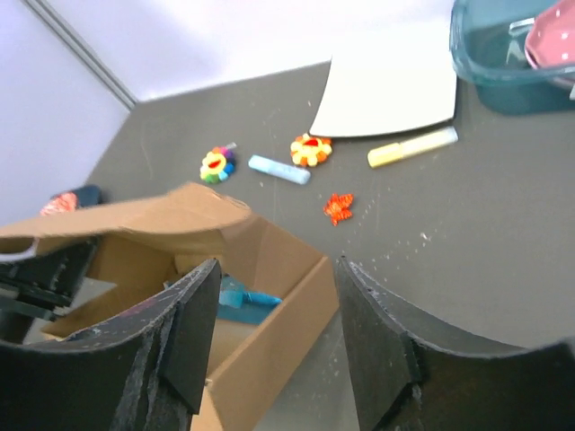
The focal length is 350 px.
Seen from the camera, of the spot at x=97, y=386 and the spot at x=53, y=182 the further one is the spot at x=53, y=182.
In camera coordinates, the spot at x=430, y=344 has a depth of 6.6 centimeters.
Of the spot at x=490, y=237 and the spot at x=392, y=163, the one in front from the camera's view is the spot at x=490, y=237.
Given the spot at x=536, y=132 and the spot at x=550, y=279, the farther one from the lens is the spot at x=536, y=132.
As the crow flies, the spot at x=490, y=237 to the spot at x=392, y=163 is 16.3 centimeters.
